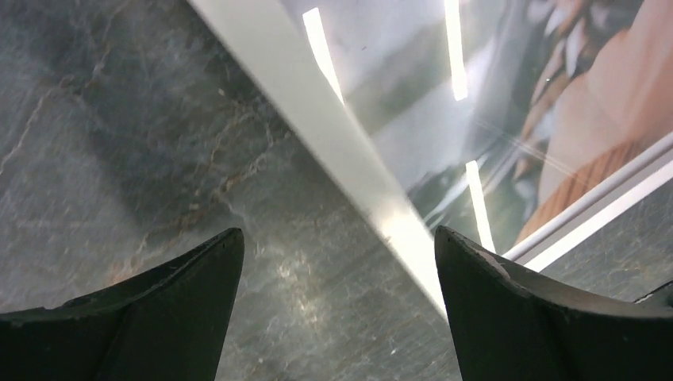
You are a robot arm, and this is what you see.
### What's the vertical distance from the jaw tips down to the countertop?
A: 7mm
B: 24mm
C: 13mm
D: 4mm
B

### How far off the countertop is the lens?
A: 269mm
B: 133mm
B

